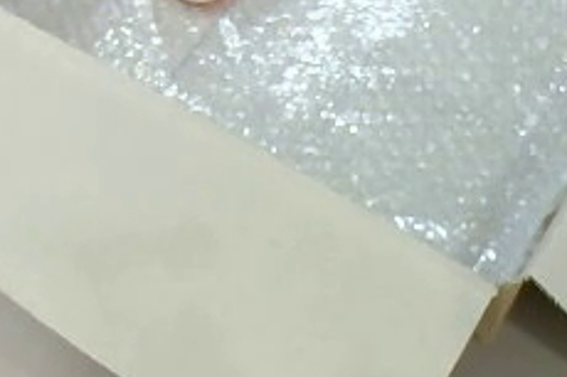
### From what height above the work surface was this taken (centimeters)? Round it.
43

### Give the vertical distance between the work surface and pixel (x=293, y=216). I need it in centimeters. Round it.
10

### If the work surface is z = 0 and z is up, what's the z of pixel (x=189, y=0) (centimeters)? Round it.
2

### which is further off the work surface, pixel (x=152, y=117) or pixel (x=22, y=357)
pixel (x=152, y=117)

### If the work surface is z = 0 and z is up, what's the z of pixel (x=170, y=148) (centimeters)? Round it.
9

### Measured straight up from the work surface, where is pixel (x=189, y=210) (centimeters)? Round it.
8

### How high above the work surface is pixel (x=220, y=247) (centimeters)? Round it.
8

